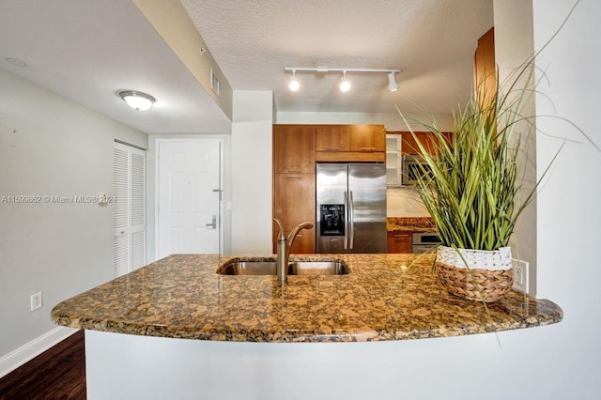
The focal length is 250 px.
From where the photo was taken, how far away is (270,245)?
293 centimetres

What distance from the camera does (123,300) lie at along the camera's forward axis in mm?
854

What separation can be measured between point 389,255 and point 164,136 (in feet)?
11.2

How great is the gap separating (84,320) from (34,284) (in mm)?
1980

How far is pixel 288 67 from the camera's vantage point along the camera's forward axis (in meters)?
2.42

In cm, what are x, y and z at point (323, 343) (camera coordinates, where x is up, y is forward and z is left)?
(-48, 82, -8)

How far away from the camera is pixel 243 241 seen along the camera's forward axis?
294 centimetres

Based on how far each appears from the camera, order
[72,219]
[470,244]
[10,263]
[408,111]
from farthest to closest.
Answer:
[408,111], [72,219], [10,263], [470,244]

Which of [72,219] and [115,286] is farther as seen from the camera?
[72,219]

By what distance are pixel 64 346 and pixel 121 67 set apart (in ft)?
7.67

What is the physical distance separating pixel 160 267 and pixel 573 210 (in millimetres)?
1766

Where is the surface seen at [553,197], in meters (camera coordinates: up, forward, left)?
(0.01, 0.88, -0.91)

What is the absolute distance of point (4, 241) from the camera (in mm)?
1776

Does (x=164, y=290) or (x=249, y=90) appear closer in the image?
(x=164, y=290)

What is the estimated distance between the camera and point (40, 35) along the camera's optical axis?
4.37 ft

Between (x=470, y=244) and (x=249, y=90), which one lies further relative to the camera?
(x=249, y=90)

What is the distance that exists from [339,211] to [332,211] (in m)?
0.08

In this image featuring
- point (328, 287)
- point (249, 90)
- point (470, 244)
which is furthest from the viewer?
point (249, 90)

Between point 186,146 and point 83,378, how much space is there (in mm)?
2708

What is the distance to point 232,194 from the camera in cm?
292

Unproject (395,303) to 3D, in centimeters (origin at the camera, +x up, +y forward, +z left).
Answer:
(-35, 82, -32)

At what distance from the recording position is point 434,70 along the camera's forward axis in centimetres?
254

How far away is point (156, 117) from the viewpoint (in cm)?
280
